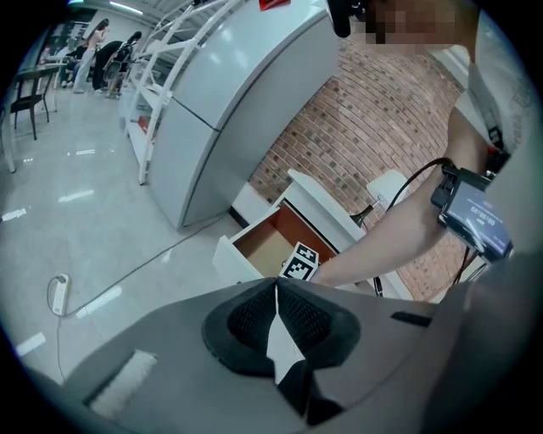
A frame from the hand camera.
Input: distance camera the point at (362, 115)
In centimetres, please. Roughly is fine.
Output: 66 cm
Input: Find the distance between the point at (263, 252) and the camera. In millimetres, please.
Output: 458 mm
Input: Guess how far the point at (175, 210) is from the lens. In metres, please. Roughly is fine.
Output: 0.65 m
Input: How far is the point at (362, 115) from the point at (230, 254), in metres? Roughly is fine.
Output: 1.14 m
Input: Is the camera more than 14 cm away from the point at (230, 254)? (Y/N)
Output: Y
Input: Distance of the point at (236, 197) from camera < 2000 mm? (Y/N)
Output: Y
